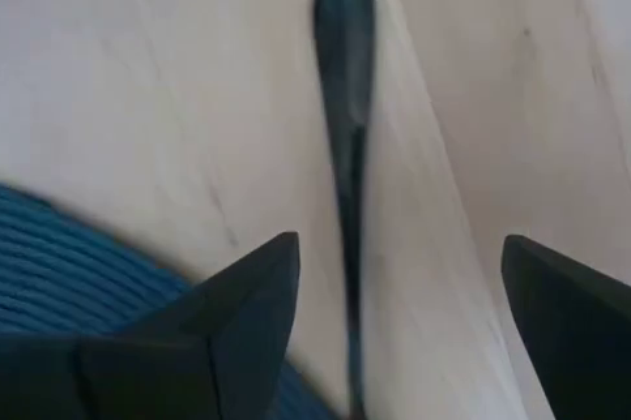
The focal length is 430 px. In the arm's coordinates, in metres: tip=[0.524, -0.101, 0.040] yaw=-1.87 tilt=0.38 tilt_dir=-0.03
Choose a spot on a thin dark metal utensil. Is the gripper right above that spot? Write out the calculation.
Thin dark metal utensil: pixel (342, 8)
Spot straight below the gripper: (404, 241)
Offset right in the image ≈ -0.020 m
Offset up in the image ≈ 0.076 m
Image right, in the arm's axes = (cos(yaw), sin(yaw)) = (cos(-1.87), sin(-1.87)) = (-0.295, -0.956)
Image up, in the arm's axes = (-sin(yaw), cos(yaw)) = (0.956, -0.295)
Move = offset right * image right + offset up * image up = -0.020 * (-0.295, -0.956) + 0.076 * (0.956, -0.295) = (0.079, -0.003) m
Goal = tip + move = (0.524, -0.101) + (0.079, -0.003) = (0.603, -0.104) m
Length of the move = sqrt(0.079^2 + (-0.003)^2) = 0.079 m
Lined up (within 0.02 m)? 0.079 >= 0.02, so no
